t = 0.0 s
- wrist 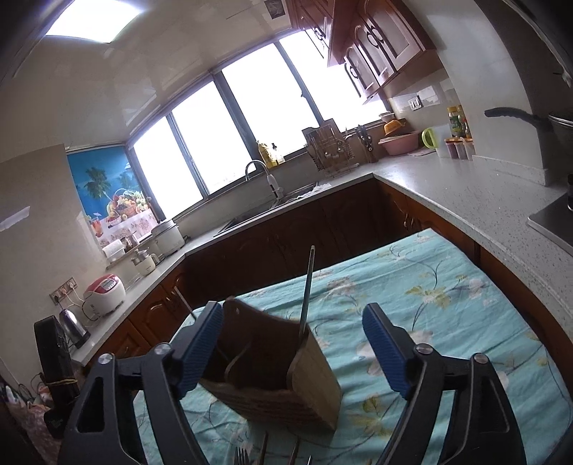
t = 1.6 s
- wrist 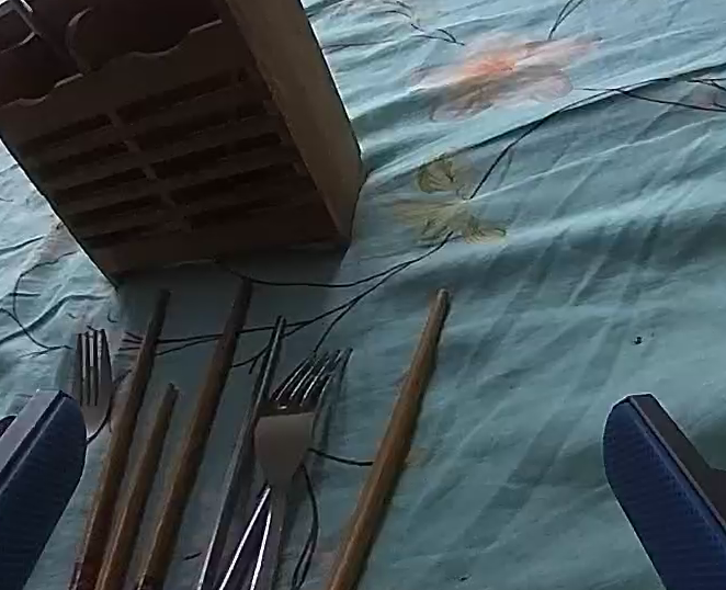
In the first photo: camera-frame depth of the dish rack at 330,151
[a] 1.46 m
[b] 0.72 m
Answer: [a] 1.46 m
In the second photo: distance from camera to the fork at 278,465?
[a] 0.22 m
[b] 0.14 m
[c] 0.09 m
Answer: [a] 0.22 m
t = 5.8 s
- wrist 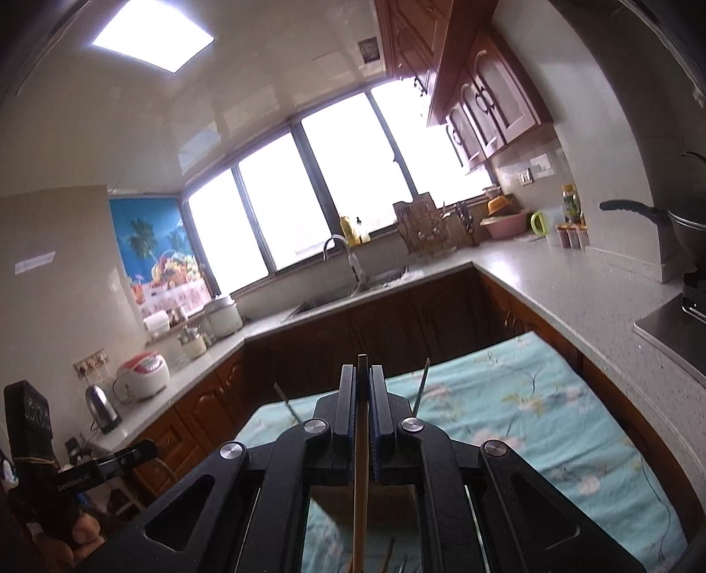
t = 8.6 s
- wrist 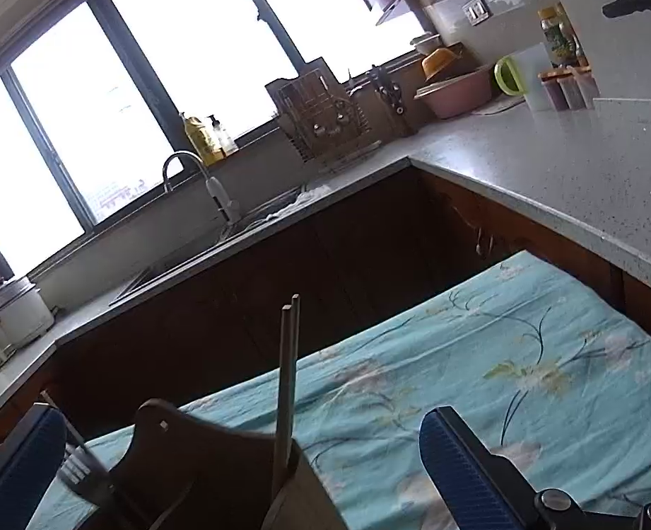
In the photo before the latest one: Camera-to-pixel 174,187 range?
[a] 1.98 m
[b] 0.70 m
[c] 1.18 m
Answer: [a] 1.98 m
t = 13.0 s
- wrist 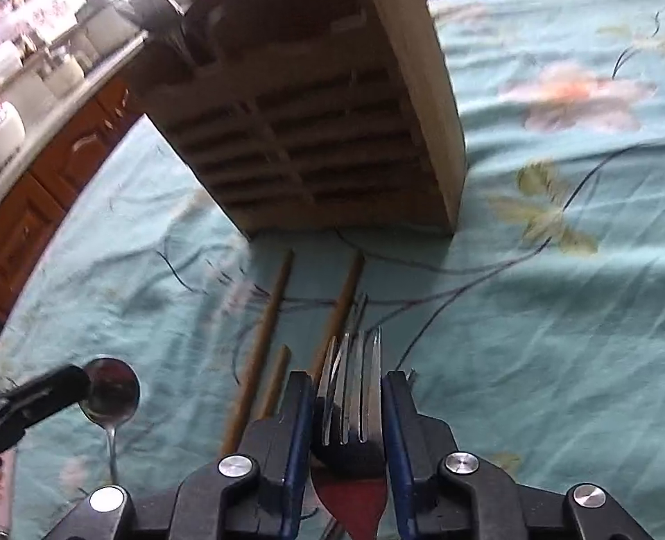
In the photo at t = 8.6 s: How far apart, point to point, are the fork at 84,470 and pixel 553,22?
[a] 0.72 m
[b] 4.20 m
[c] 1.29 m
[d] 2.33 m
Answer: [c] 1.29 m
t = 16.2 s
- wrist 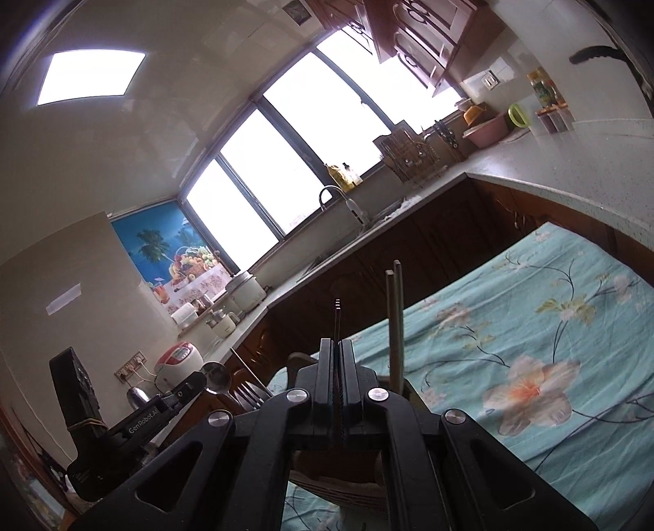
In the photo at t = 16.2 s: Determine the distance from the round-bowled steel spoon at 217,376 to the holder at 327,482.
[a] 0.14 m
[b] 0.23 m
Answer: [a] 0.14 m
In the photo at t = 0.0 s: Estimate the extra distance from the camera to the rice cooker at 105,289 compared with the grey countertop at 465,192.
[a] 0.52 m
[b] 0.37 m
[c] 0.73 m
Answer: [a] 0.52 m
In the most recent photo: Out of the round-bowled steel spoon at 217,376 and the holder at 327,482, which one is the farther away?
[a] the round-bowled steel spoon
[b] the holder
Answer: [a] the round-bowled steel spoon
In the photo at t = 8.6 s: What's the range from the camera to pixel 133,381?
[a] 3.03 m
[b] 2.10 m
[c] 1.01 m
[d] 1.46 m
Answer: [d] 1.46 m
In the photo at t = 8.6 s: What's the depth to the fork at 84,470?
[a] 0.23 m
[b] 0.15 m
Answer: [a] 0.23 m
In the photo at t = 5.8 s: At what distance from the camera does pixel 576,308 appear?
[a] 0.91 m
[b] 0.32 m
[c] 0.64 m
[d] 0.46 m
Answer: [d] 0.46 m
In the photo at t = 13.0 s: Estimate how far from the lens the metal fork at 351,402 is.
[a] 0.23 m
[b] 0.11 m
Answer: [b] 0.11 m
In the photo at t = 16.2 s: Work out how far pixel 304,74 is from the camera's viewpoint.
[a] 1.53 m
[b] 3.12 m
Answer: [a] 1.53 m
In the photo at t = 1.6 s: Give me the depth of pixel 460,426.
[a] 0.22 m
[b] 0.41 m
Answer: [a] 0.22 m
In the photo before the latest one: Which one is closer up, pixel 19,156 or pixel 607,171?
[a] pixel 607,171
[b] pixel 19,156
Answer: [a] pixel 607,171
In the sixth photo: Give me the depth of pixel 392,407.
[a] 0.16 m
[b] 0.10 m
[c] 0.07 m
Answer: [c] 0.07 m
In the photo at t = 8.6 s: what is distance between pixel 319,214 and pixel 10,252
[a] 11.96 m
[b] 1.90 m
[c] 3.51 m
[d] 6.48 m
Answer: [b] 1.90 m
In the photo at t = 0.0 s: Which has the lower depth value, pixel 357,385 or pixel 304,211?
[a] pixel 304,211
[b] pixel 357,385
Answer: [b] pixel 357,385
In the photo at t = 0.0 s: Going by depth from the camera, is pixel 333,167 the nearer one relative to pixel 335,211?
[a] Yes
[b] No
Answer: [b] No
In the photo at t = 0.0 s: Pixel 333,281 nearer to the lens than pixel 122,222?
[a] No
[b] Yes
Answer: [b] Yes
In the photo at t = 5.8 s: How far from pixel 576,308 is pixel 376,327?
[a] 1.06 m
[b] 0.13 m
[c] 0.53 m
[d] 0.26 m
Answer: [a] 1.06 m
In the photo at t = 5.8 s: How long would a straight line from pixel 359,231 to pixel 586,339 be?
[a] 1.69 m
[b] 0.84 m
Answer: [a] 1.69 m
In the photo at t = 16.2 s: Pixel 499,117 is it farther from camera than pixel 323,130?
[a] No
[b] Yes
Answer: [a] No
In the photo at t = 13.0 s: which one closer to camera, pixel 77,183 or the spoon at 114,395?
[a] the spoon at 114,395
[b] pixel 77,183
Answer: [a] the spoon at 114,395
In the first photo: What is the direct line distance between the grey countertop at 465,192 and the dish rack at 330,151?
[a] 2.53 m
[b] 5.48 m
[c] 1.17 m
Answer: [c] 1.17 m
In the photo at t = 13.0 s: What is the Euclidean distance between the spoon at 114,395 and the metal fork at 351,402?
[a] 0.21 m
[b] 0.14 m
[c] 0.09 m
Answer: [b] 0.14 m
